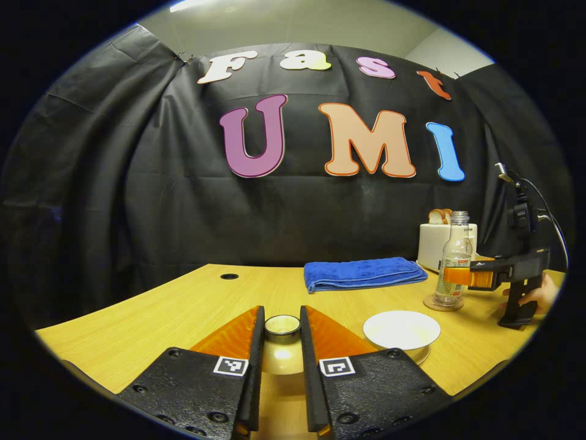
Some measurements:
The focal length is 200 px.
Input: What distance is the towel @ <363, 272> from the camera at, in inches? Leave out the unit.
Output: 19.5
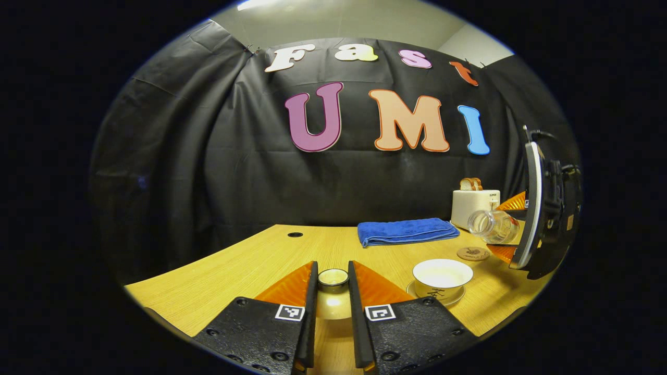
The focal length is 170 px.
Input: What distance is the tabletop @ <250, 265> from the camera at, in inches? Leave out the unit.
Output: 11.3
